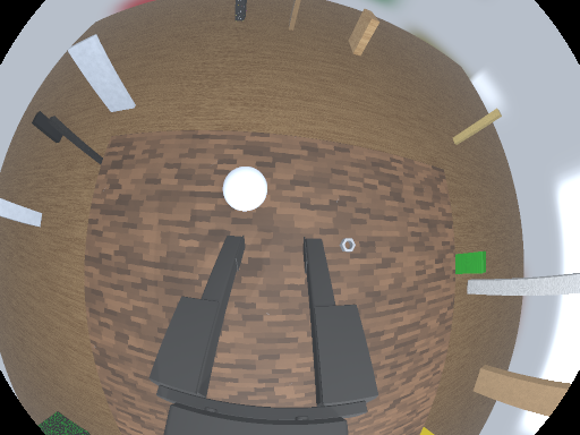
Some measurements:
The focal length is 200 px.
Now determine: the ball at <245, 188> or the nut at <343, 245>, which is farther from the camera?
Answer:
The nut
Now determine: pixel <434, 326> or pixel <282, 117>, which is farther from the camera?
Answer:
Pixel <282, 117>
Now determine: pixel <307, 61> or pixel <195, 83>, which is farther from the camera?
Answer:
Pixel <307, 61>
Now determine: pixel <127, 150> or pixel <466, 232>, which is farther from the camera?
Answer:
Pixel <466, 232>
Could you tell me how far apart the nut at <343, 245> and pixel <466, 232> really are? Roughly is fine.
Answer:
2.2 meters
please estimate depth for pixel <469, 327>
Roughly is fine.
Answer:
1.4 meters
How far is pixel <307, 61> located from the ball at <245, 188>? Roughly is fine.
Answer:
2.1 meters
